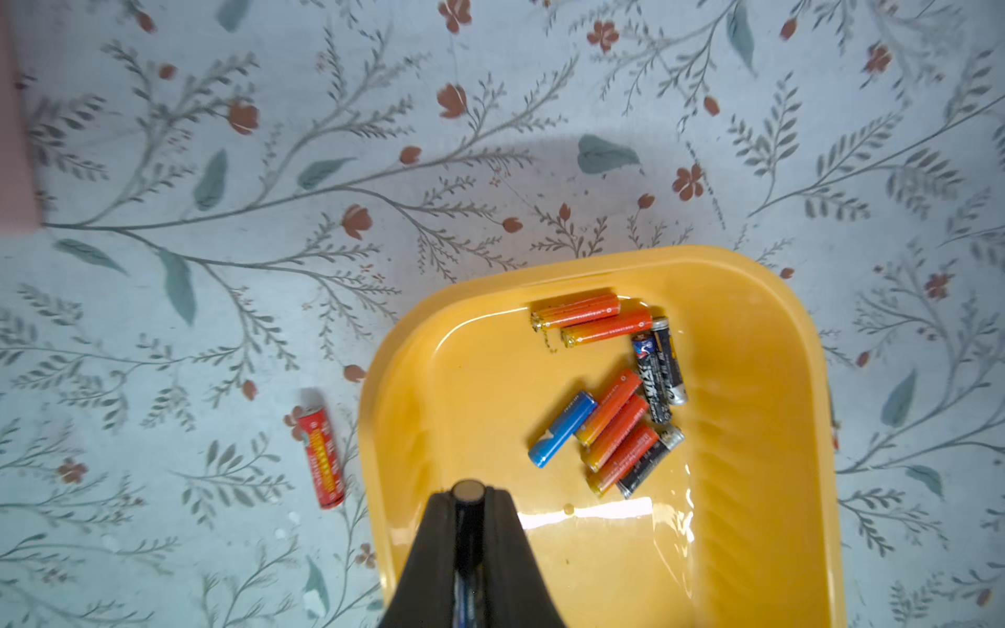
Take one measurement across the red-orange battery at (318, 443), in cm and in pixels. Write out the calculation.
Actual size ≈ 5.0 cm
Endpoints: (310, 409), (335, 506)
Size in pixels = sqrt((335 - 310)^2 + (506 - 409)^2) = 100 px
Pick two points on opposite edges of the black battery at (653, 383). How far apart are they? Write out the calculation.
Actual size ≈ 4.5 cm
Endpoints: (642, 332), (662, 423)
Size in pixels = sqrt((662 - 642)^2 + (423 - 332)^2) = 93 px
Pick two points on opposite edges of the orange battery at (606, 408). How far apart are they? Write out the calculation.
Actual size ≈ 4.3 cm
Endpoints: (580, 441), (635, 374)
Size in pixels = sqrt((635 - 580)^2 + (441 - 374)^2) = 87 px
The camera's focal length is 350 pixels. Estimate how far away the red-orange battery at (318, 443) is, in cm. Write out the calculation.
Depth = focal length * actual size / size in pixels = 350 * 5.0 / 100 = 17.5 cm
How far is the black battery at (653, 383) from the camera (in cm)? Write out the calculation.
Depth = focal length * actual size / size in pixels = 350 * 4.5 / 93 = 16.9 cm
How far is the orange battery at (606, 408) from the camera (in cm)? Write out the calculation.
Depth = focal length * actual size / size in pixels = 350 * 4.3 / 87 = 17.3 cm
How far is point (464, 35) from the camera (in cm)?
17.3
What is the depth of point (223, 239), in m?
0.183
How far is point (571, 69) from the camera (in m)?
0.174
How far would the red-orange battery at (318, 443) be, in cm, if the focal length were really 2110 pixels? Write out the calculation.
Depth = focal length * actual size / size in pixels = 2110 * 5.0 / 100 = 105.5 cm
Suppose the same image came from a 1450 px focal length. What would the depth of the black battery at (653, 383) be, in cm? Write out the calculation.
Depth = focal length * actual size / size in pixels = 1450 * 4.5 / 93 = 70.2 cm
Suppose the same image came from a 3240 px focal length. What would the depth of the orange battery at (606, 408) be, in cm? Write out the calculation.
Depth = focal length * actual size / size in pixels = 3240 * 4.3 / 87 = 160.1 cm
